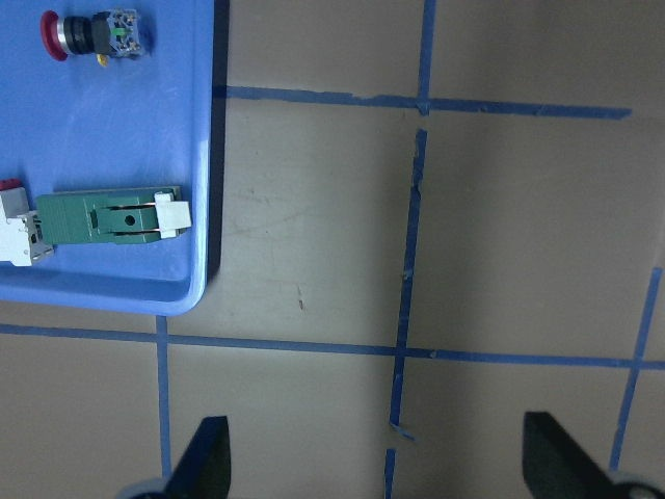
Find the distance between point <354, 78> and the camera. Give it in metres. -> 0.421 meters
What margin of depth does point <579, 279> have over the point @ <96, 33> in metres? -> 0.081 meters
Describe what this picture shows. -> A blue tray holding a red-topped push-button switch and a green and white component sits at the upper left of a beige surface marked with a grid of blue tape, with dark gripper fingers at the bottom edge.
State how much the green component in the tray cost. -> The photo can't show what the green component cost.
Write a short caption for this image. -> Electrical-looking parts in a blue tray on a surface marked with blue tape.
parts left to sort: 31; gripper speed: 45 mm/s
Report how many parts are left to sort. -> 31 parts
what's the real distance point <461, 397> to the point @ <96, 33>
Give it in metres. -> 0.473 meters
